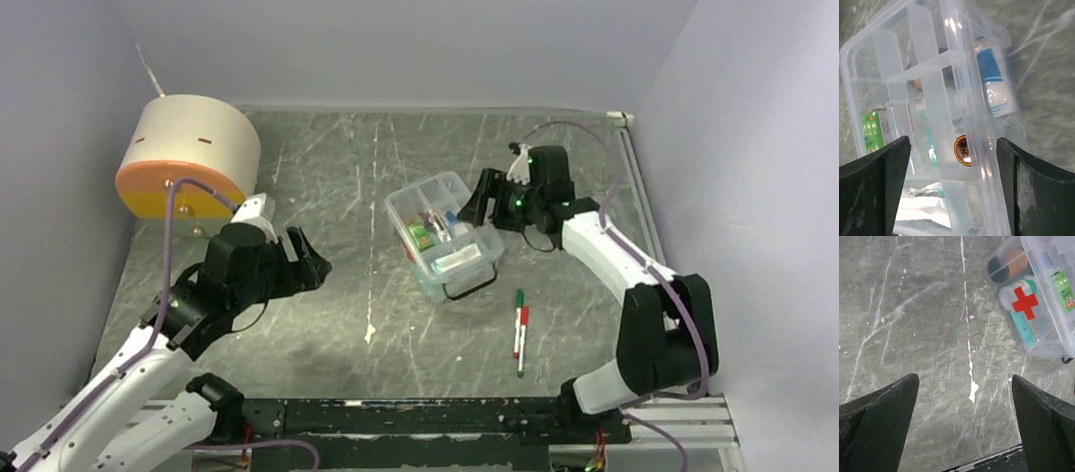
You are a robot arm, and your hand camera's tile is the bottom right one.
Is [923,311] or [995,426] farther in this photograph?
[995,426]

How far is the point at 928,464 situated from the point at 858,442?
27.4 centimetres

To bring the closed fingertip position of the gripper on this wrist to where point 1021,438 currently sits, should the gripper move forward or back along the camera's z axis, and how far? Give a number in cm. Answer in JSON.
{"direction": "back", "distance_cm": 3.3}

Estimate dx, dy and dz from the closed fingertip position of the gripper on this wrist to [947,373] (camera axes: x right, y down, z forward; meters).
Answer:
(-0.029, 0.012, 0.172)

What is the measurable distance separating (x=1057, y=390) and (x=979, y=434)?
0.21 meters

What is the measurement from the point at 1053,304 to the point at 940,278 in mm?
182

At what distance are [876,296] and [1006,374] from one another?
258mm

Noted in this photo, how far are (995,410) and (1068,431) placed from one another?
30.9 cm

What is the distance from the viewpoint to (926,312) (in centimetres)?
31.0

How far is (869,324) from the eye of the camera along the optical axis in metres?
0.28

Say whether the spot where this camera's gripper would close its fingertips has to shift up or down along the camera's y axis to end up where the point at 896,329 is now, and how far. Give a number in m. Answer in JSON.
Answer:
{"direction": "up", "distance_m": 0.056}

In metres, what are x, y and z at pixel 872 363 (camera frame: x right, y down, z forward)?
(-0.119, 0.013, 0.279)

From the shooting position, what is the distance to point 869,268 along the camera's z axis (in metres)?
0.28

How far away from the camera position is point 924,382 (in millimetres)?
306

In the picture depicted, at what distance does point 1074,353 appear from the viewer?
0.852 feet

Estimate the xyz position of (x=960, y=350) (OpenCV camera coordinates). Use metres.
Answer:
(0.006, -0.006, 0.331)

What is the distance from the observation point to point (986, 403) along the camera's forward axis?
0.35 m

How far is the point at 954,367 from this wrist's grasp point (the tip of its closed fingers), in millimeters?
178

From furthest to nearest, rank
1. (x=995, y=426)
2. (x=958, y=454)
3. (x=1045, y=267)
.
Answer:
1. (x=995, y=426)
2. (x=958, y=454)
3. (x=1045, y=267)

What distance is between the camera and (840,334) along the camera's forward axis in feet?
0.87

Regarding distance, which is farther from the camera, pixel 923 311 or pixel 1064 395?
pixel 1064 395

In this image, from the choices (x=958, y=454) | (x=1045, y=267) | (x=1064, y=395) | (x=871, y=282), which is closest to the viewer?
(x=1045, y=267)

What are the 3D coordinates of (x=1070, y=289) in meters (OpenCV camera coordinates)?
(0.172, -0.098, 0.279)

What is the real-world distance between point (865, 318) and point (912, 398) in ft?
0.61

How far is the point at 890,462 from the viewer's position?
0.333ft

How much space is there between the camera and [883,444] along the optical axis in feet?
0.30
